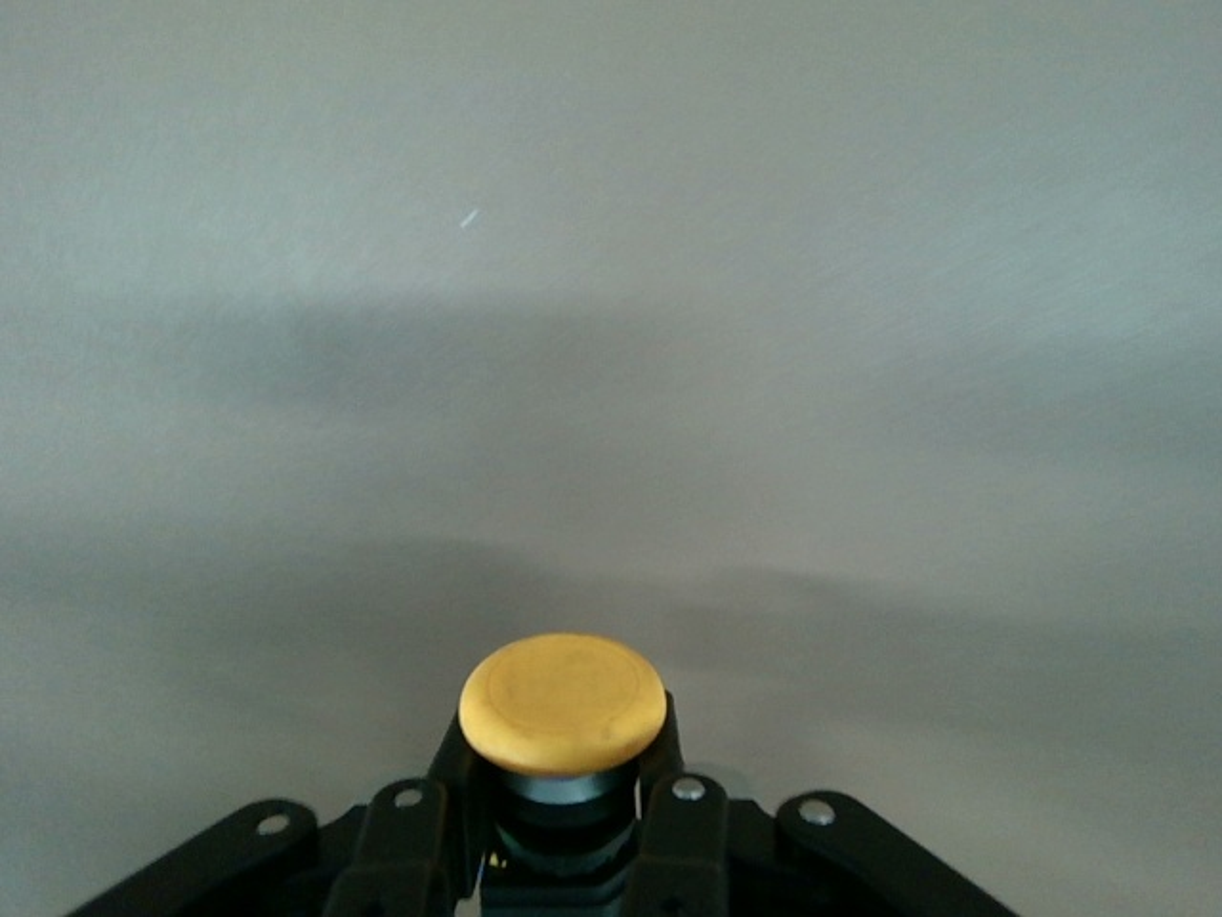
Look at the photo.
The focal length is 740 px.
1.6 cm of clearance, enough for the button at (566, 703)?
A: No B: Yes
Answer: A
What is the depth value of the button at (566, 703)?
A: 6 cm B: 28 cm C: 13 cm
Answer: C
